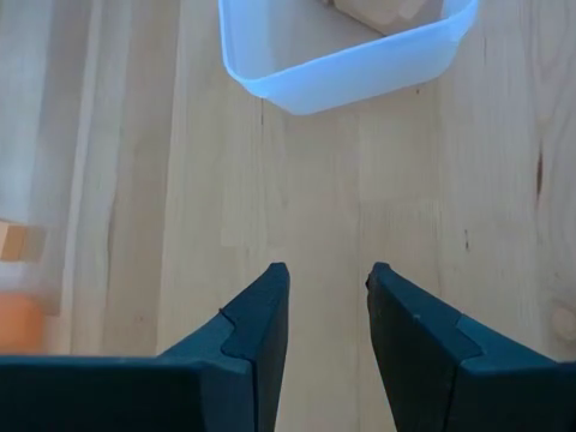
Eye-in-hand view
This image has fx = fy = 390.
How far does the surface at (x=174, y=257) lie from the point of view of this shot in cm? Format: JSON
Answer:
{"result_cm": 27.3}
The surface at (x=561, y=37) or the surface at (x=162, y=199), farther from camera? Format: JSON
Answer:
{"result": "surface at (x=162, y=199)"}
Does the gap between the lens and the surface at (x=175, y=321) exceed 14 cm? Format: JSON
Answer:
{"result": true}
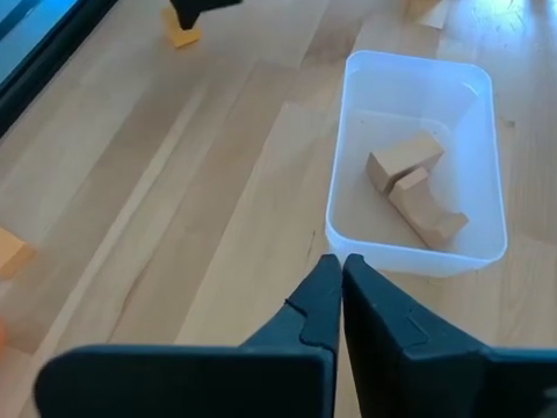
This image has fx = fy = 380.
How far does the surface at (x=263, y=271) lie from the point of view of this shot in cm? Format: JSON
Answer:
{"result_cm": 31.7}
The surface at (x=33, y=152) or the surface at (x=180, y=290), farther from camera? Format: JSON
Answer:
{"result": "surface at (x=33, y=152)"}
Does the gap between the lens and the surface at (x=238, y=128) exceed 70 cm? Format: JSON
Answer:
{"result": false}
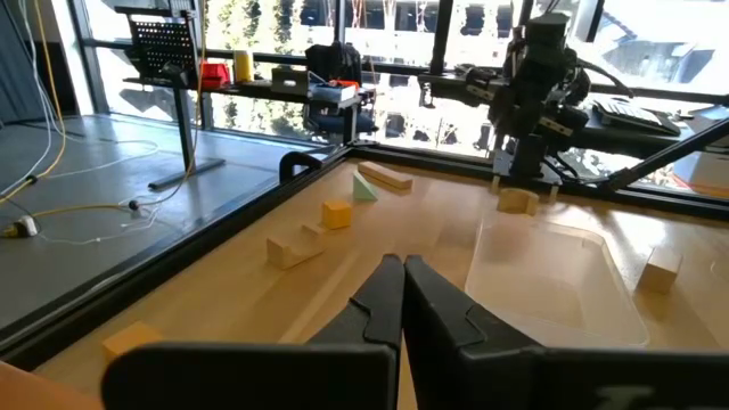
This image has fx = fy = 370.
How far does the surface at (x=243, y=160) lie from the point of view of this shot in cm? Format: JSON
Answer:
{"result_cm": 333.3}
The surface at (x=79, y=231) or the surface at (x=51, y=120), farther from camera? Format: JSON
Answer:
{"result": "surface at (x=51, y=120)"}
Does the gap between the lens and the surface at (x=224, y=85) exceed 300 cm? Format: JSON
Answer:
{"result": false}
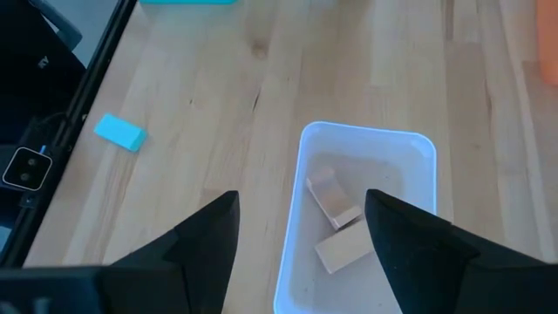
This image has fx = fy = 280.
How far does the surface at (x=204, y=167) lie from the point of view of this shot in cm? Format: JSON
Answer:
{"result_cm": 34.7}
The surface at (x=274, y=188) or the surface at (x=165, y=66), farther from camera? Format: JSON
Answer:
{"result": "surface at (x=165, y=66)"}
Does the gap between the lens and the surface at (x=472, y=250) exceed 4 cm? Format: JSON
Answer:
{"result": true}
